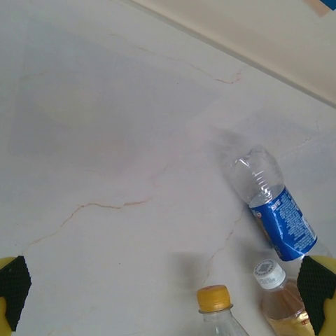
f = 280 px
Tell which is farther away: the blue-labelled bottle near <276, 209> or pixel <3, 96>.
=> The more distant is the blue-labelled bottle near <276, 209>.
Tell which is farther away: pixel <185, 213> or pixel <68, 253>.
=> The more distant is pixel <185, 213>.
Tell which is farther away: pixel <286, 290> or pixel <17, 296>.
=> The more distant is pixel <286, 290>.
